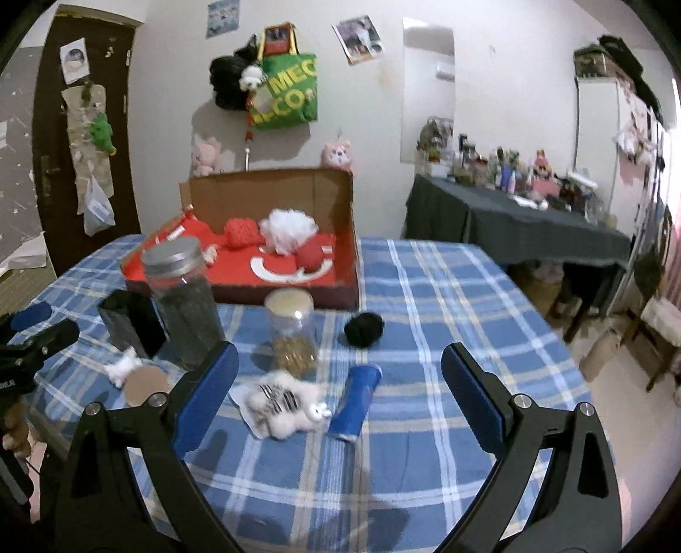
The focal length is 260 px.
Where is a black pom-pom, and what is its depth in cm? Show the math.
Position in the image: (362, 329)
Edges: (347, 341), (380, 317)
Apparent size = sqrt((380 - 347)^2 + (341 - 317)^2) = 41 px
Real size ≈ 4.2 cm
Depth = focal length * real size / apparent size = 260 * 4.2 / 41 = 26.6 cm
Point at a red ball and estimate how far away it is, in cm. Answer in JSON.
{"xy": [308, 256], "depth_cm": 39.9}
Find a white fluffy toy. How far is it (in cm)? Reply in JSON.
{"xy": [277, 406], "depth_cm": 18.3}
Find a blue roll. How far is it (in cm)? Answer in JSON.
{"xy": [362, 381], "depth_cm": 21.0}
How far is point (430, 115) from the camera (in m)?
1.166
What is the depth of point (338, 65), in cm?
105.4
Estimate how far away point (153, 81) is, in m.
1.014
